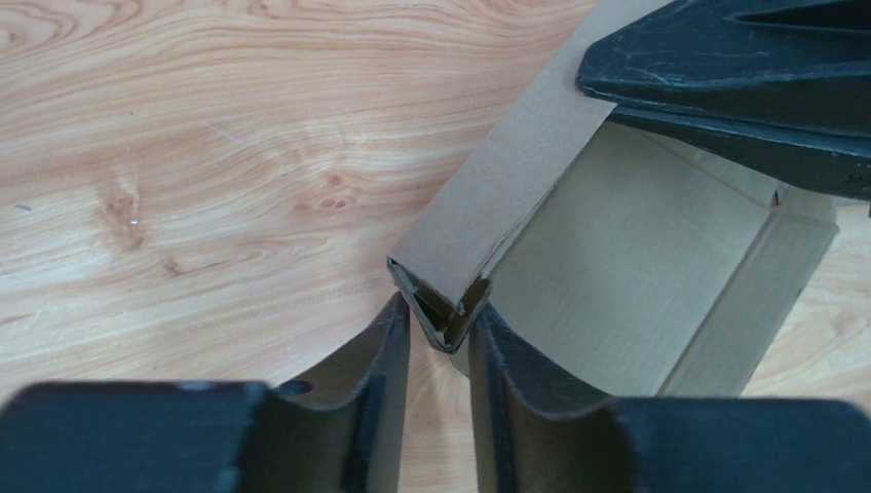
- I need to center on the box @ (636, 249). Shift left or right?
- Right
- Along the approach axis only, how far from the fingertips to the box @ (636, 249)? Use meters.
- Roughly 0.044 meters
